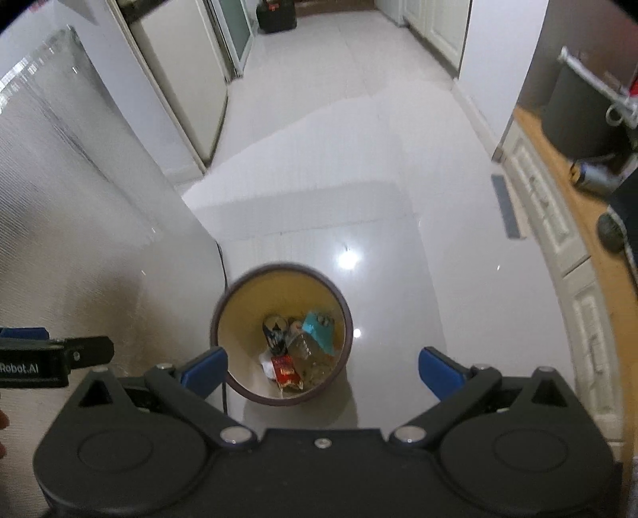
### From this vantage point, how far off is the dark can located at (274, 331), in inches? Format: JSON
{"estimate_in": 25.1}

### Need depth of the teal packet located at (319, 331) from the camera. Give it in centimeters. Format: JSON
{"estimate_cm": 60.0}

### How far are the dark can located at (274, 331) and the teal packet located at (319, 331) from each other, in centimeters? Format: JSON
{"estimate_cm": 10.6}

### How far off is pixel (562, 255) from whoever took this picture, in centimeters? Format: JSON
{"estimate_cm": 63.2}

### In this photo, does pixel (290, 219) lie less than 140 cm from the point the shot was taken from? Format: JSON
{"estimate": true}

